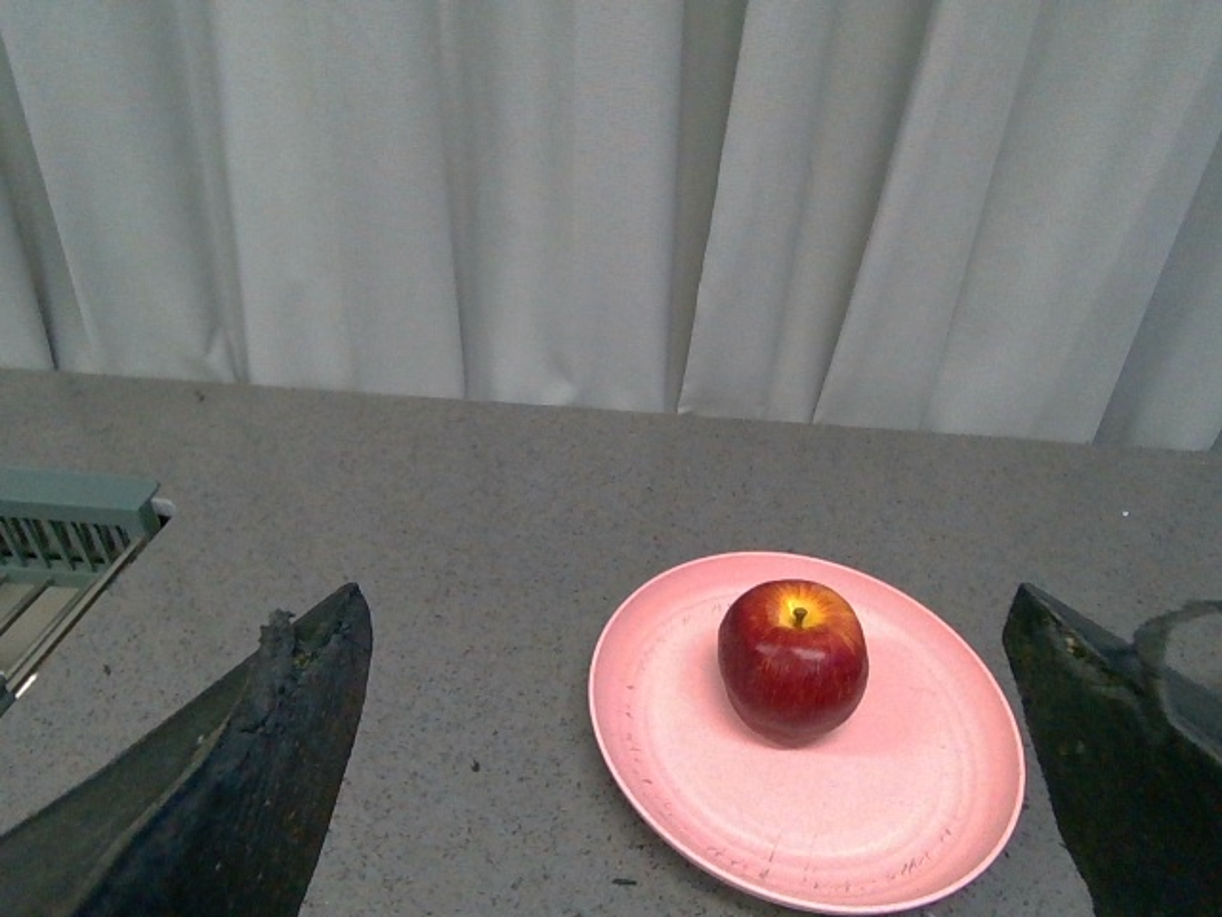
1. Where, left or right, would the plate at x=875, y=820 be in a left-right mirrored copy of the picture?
left
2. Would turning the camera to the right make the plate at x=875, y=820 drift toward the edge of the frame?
no
